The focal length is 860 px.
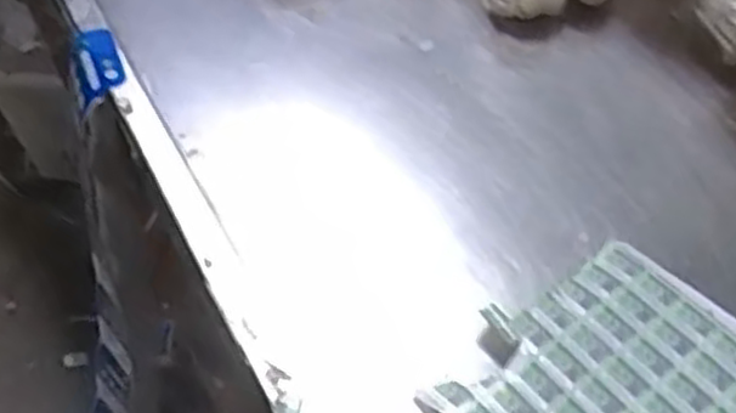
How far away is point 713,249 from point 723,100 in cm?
14.4

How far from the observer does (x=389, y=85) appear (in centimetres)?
62.6

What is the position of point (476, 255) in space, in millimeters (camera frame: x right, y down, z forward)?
(69, 31, 538)

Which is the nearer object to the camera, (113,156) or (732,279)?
(732,279)

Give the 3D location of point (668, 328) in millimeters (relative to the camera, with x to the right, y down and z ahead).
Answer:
(174, 71, 484)

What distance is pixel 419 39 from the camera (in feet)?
2.171

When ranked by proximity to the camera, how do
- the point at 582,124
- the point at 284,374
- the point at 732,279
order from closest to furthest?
the point at 284,374, the point at 732,279, the point at 582,124

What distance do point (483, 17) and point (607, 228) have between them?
212 millimetres

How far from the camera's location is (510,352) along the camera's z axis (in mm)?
480

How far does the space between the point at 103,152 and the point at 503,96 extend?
299 millimetres

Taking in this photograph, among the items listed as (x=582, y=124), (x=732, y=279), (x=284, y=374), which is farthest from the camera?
(x=582, y=124)

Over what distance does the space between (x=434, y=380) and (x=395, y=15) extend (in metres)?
0.325

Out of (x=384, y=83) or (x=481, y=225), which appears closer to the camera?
(x=481, y=225)

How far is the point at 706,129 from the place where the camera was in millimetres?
605

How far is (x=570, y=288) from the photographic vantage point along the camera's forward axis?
510mm

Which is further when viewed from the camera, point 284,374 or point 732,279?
point 732,279

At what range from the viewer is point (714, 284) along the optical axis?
1.695ft

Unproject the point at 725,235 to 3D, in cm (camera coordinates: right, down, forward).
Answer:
(23.4, 1.9, 54.3)

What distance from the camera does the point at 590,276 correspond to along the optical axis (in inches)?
20.31

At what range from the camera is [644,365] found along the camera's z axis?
47.1 centimetres

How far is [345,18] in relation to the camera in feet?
2.236

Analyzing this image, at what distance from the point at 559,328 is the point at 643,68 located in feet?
0.836
